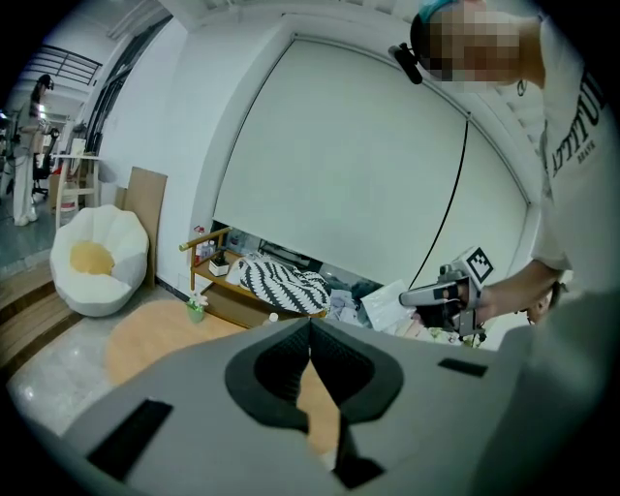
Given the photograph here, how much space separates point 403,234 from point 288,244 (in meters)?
0.886

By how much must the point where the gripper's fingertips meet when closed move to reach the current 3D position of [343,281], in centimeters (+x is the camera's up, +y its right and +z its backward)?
(-32.1, 35.4, -145.5)

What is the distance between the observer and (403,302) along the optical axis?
9.18 inches

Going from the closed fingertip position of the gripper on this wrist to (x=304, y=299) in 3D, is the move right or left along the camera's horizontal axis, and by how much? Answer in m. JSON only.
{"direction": "left", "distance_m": 0.033}

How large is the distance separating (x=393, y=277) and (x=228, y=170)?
156.1 cm

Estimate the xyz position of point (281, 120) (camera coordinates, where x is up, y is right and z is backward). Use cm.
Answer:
(90.2, -20.6, -83.6)

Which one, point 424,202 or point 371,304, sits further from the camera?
point 424,202

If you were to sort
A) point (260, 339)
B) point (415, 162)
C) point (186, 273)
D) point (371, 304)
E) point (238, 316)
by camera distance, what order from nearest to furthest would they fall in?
1. point (260, 339)
2. point (371, 304)
3. point (238, 316)
4. point (415, 162)
5. point (186, 273)

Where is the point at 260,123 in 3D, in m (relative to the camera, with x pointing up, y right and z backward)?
(0.901, -0.365, -0.842)

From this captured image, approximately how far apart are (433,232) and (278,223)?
1250 millimetres

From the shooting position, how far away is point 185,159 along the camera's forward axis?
72.2 centimetres

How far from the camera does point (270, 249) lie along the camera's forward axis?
1.697 metres

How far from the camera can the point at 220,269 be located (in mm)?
612

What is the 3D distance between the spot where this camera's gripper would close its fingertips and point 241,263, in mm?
692

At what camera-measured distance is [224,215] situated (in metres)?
1.024

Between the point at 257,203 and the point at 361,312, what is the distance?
125.8 centimetres

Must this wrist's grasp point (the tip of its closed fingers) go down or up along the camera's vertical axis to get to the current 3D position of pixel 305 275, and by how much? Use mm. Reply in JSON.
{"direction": "down", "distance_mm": 104}

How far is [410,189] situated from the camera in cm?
92.5

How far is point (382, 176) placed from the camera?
36.04 inches

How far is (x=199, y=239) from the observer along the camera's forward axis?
0.589 m

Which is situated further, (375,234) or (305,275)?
(375,234)

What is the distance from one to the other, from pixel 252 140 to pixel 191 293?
3.408 ft

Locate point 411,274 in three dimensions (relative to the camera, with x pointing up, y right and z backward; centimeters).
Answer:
(-23.3, 86.4, -110.1)

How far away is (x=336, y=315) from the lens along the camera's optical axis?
3.405 feet

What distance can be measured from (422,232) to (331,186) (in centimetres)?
81.7

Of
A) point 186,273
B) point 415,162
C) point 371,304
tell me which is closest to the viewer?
point 371,304

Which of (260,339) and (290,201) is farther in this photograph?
(290,201)
